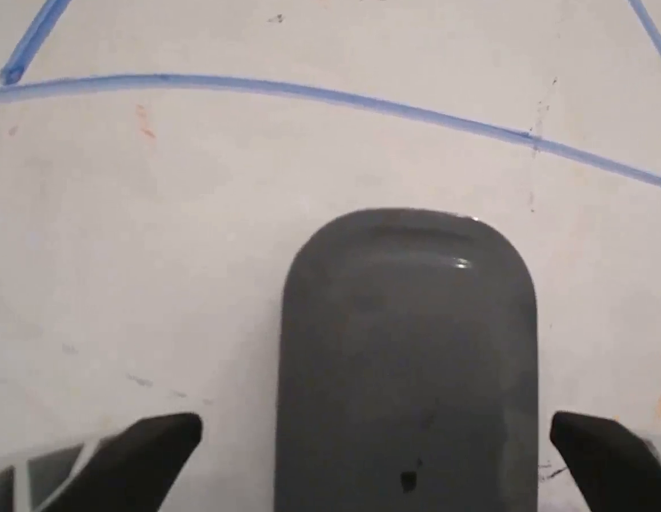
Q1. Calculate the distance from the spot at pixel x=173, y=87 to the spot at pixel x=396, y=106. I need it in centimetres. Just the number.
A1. 5.7

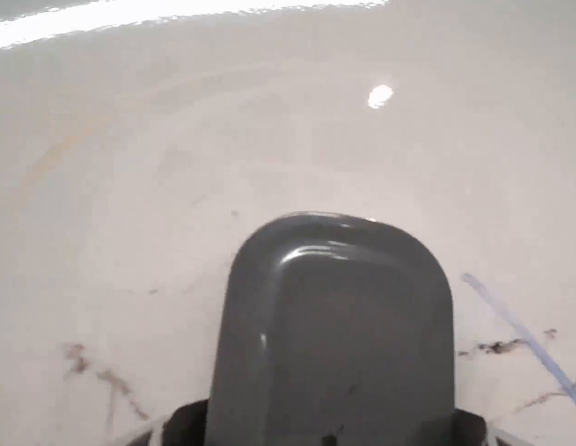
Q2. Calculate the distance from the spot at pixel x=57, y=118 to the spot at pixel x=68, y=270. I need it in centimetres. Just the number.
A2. 5.2

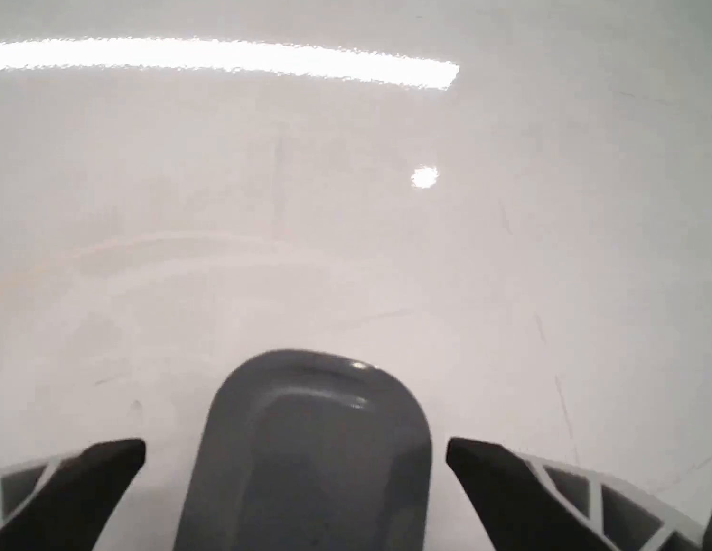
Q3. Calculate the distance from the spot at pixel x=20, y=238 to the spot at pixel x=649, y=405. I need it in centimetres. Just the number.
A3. 23.2

